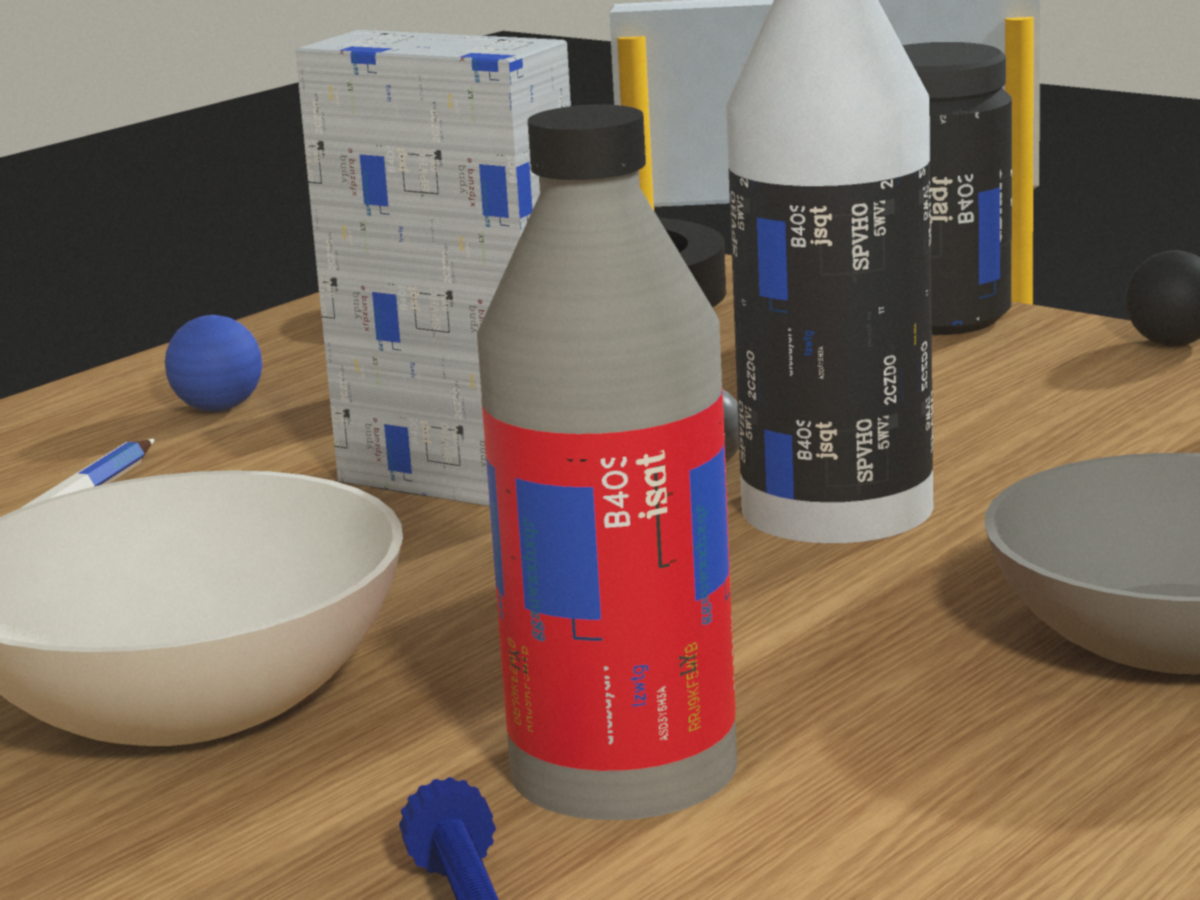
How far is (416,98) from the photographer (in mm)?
844

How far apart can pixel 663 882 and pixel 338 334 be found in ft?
1.08

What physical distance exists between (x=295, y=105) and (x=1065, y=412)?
18.102ft

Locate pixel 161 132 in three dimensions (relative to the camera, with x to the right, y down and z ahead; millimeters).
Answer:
(-1096, -794, 6084)

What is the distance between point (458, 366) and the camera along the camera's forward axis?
873 mm

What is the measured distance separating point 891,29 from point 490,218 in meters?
0.15

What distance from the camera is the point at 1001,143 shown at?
40.49 inches

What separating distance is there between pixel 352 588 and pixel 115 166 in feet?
17.10

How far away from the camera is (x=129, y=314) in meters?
4.55

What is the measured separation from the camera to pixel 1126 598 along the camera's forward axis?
68.7 cm

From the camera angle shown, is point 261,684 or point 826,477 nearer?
point 261,684

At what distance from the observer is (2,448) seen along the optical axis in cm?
98.0

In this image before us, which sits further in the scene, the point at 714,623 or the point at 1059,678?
the point at 1059,678

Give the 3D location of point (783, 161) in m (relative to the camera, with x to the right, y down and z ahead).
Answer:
(0.060, -0.094, 0.795)

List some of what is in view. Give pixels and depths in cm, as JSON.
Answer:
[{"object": "bolt", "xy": [451, 835], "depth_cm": 62.2}, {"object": "ball", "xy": [1166, 298], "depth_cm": 99.7}]

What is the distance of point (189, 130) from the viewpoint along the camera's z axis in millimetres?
6087

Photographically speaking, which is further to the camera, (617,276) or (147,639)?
(147,639)

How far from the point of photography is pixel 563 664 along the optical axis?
647 millimetres
